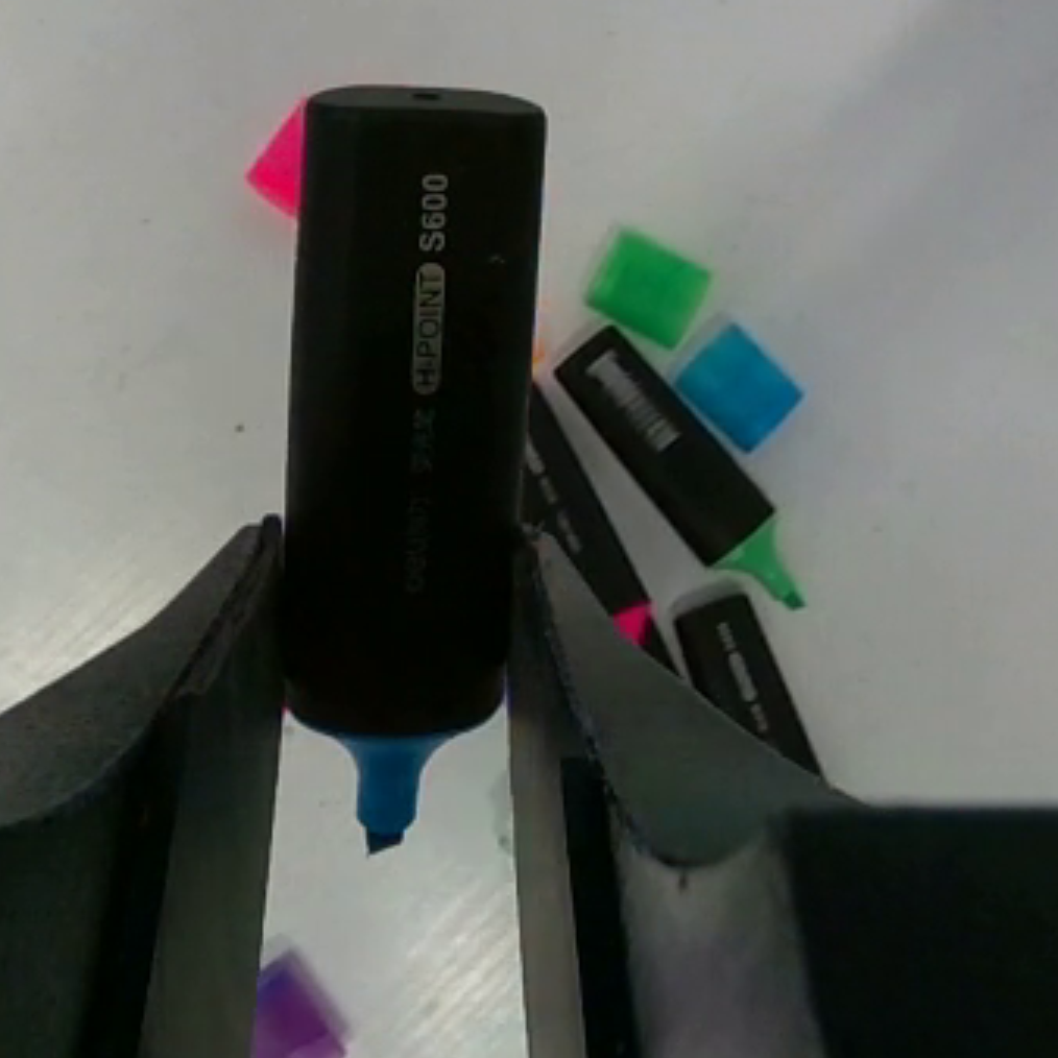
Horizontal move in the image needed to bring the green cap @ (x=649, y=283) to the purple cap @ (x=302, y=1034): left.
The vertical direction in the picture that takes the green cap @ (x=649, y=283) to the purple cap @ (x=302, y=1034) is down.
